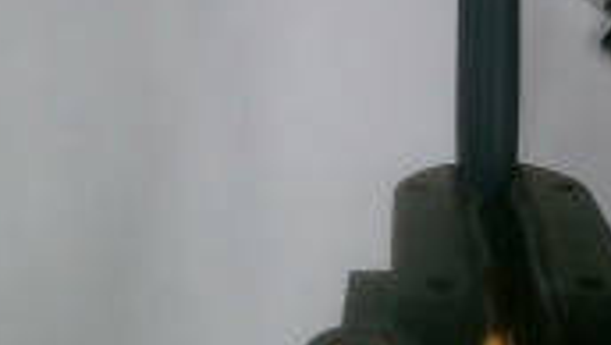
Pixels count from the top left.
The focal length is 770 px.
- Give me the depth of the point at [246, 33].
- 7.8in from the camera.
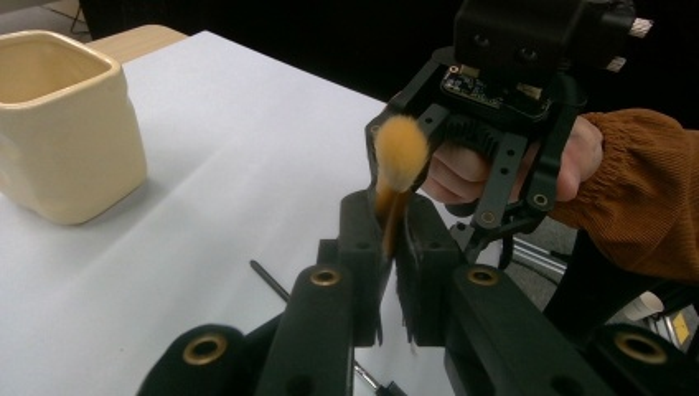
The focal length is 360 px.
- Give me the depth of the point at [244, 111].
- 16.9in from the camera.
